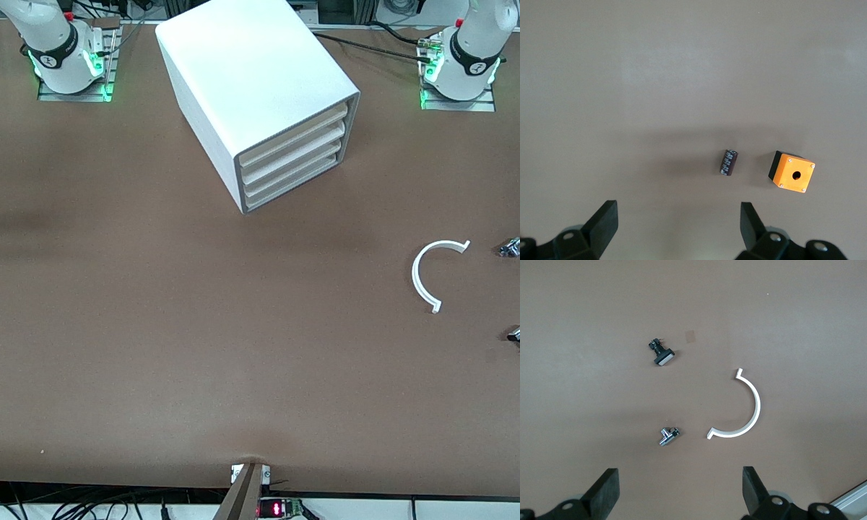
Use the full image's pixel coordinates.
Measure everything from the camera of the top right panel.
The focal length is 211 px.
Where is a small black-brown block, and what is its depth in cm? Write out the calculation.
Location: (728, 161)
Opposite edges: (724, 175), (732, 150)
Apparent span = sqrt((732 - 724)^2 + (175 - 150)^2) = 26 px
Real span: about 6.7 cm
Depth = focal length * real span / apparent span = 211 * 6.7 / 26 = 54.4 cm
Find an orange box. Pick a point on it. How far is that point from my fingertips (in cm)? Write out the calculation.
Where the fingertips would meet: at (681, 207), depth: about 16.4 cm
Orange box: at (791, 171), depth: about 50.0 cm
Ahead = object depth - fingertip depth = 50.0 - 16.4 = 33.6 cm
Right of the fingertips: about 24.3 cm
Down from the fingertips: about 3.8 cm
Straight-line distance = sqrt(ahead^2 + right^2 + down^2) = sqrt(33.6^2 + 24.3^2 + 3.8^2) = 41.6 cm
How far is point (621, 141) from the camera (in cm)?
53.0
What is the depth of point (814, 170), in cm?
57.0
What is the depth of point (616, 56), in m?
0.493
